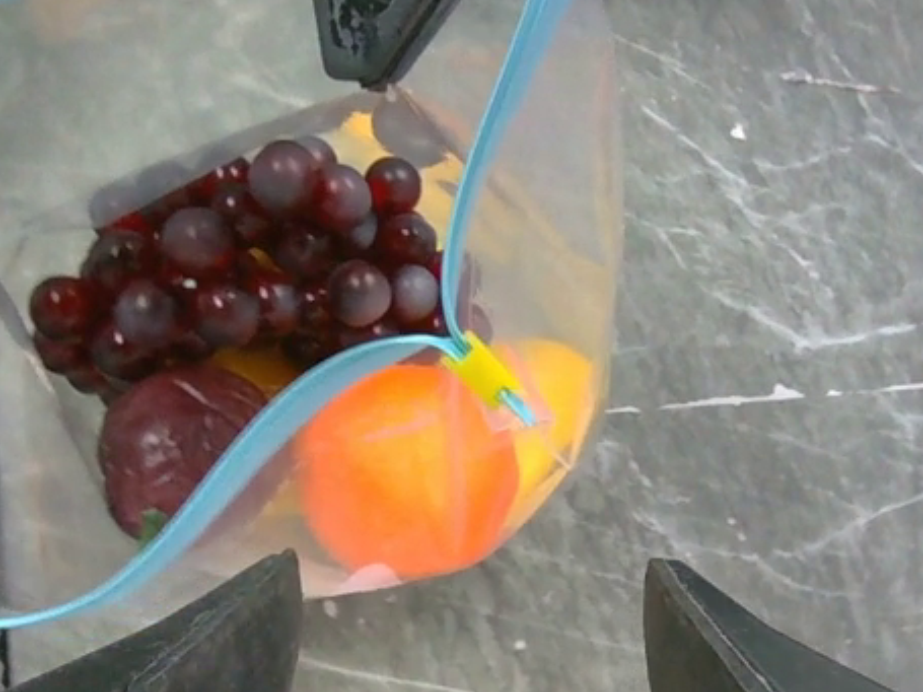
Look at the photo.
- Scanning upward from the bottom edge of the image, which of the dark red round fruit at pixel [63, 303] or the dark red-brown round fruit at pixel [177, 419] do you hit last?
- The dark red round fruit.
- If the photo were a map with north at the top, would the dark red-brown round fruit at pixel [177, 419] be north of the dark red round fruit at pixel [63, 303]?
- No.
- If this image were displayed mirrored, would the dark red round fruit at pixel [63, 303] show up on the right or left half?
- Right.
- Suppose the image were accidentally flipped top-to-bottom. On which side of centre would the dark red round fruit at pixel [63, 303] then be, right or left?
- Left.
